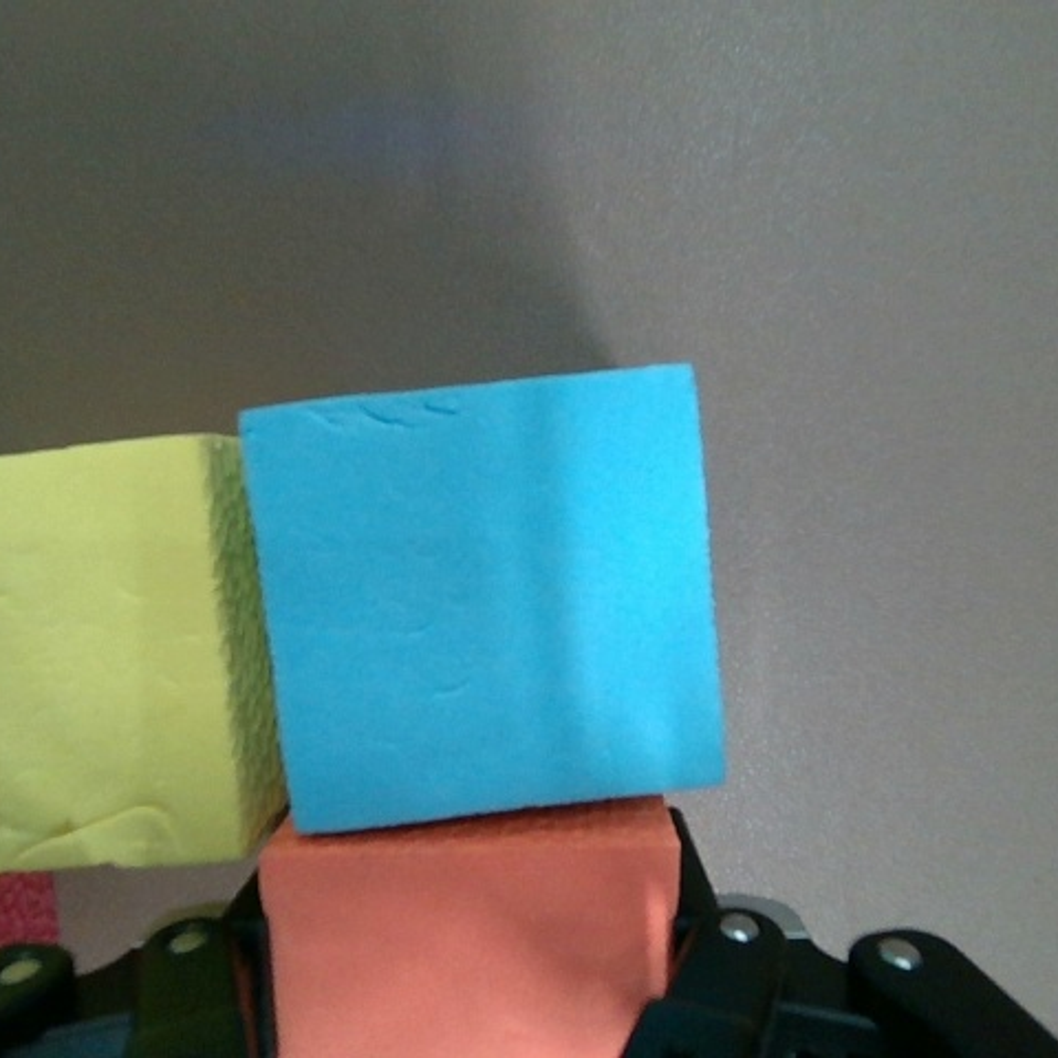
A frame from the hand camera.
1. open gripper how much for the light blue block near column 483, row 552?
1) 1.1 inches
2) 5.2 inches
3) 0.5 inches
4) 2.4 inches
4
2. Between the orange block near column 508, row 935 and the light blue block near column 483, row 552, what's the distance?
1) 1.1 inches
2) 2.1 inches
2
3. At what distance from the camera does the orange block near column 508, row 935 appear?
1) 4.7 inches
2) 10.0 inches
1
